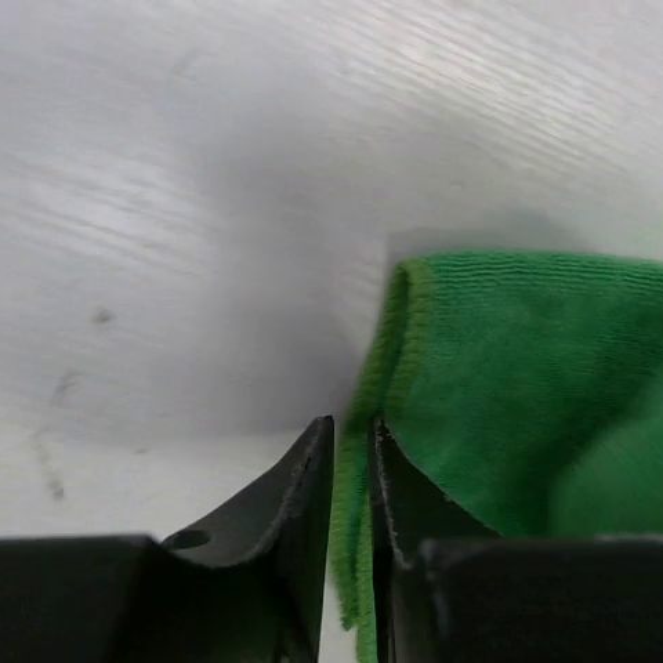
The gripper tips — how far from the green towel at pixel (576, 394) (centimeters)? Roughly is fine.
7
